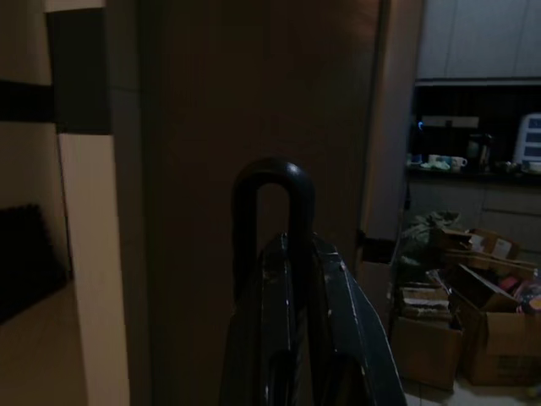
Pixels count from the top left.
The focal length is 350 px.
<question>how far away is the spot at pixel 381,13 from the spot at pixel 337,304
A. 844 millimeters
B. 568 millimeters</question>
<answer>B. 568 millimeters</answer>
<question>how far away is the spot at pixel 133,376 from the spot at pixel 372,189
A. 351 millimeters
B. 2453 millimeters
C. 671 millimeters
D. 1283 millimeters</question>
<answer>C. 671 millimeters</answer>
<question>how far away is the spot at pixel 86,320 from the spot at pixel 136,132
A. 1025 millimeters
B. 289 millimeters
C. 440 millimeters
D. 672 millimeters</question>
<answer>C. 440 millimeters</answer>
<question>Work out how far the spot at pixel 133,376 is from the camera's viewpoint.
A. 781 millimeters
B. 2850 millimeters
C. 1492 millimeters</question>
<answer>A. 781 millimeters</answer>
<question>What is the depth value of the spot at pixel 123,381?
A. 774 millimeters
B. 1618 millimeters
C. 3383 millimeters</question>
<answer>A. 774 millimeters</answer>
